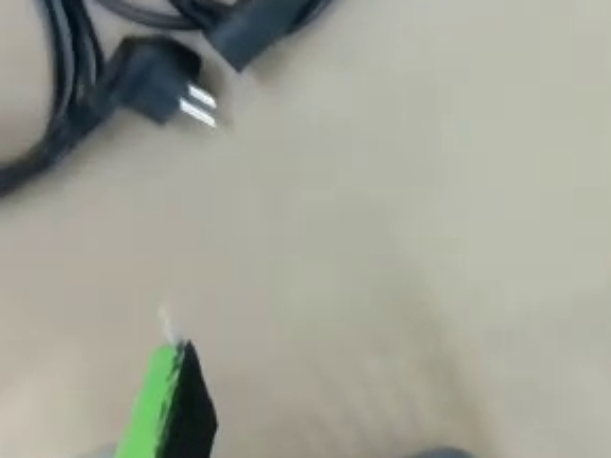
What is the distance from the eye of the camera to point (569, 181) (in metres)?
0.333

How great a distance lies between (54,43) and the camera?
0.341 m

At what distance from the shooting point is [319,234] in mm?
363

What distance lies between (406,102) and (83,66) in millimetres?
150

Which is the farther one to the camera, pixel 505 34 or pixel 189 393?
pixel 505 34

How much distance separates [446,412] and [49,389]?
0.224 metres

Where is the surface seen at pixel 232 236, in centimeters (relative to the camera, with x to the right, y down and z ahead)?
(-3.5, 0.4, 37.1)

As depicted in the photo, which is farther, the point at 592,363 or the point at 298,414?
the point at 298,414

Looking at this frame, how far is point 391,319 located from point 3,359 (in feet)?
0.746

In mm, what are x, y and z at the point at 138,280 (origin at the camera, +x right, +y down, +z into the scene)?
(-85, 27, 389)

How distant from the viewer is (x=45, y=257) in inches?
15.56

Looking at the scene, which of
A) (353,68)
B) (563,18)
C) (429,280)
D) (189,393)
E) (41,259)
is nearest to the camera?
(189,393)

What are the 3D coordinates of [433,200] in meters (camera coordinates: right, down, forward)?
(0.058, -0.013, 0.347)

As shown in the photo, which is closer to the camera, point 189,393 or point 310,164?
point 189,393

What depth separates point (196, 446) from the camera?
5.28 inches

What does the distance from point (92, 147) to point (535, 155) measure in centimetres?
21.1

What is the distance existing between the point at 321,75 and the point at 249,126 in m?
0.041

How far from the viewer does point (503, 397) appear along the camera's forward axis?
37.6 cm

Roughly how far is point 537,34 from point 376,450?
0.228 meters

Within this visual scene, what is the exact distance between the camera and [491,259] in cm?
35.2

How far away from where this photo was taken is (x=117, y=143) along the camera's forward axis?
36.5 centimetres

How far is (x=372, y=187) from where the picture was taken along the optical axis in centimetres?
35.0

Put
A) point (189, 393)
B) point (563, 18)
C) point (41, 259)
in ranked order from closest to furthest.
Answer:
point (189, 393), point (563, 18), point (41, 259)
